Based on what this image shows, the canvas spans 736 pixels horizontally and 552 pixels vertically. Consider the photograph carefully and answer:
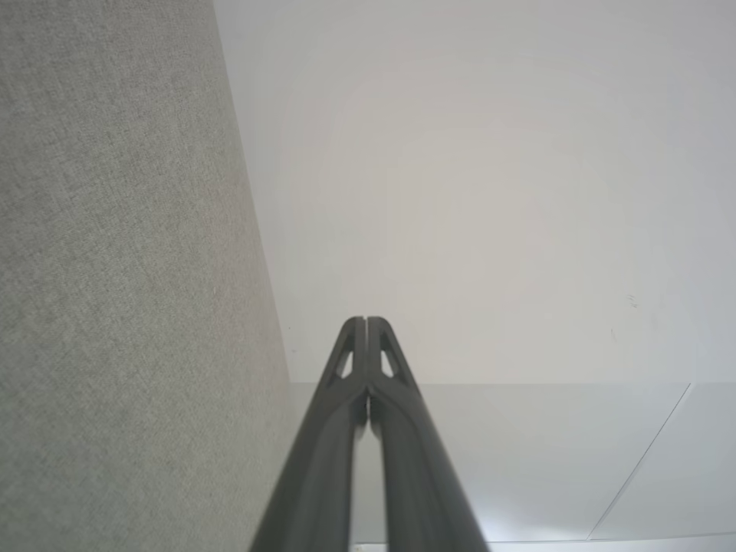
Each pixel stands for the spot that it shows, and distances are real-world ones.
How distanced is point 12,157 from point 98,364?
0.10m

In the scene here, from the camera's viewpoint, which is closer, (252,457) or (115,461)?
(115,461)

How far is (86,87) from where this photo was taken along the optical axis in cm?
16.3

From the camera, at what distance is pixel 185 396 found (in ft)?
0.82

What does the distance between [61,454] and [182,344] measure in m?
0.09

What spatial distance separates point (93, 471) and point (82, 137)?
6.10 inches

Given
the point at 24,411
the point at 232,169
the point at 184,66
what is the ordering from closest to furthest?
the point at 24,411 < the point at 184,66 < the point at 232,169

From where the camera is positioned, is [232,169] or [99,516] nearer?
[99,516]

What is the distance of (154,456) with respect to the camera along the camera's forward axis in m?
0.22

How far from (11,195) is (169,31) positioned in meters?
0.16

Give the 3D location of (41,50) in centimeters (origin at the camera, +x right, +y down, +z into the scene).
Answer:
(-12.9, -8.9, 13.9)

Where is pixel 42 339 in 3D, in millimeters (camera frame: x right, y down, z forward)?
(-129, 25, 146)

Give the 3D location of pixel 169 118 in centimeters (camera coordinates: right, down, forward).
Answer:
(-12.5, -9.9, 23.0)

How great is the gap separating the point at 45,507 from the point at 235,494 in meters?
0.22

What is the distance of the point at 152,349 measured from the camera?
0.21 m

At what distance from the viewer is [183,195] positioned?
0.812ft

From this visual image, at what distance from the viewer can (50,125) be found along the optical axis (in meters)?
0.14

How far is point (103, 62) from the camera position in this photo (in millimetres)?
173

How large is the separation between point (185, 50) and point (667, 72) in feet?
1.72

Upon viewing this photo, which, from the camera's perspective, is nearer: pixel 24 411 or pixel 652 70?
pixel 24 411

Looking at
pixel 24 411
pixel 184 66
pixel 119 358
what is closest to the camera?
pixel 24 411

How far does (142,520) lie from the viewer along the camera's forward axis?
0.21 m

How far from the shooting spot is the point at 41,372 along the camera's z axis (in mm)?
146
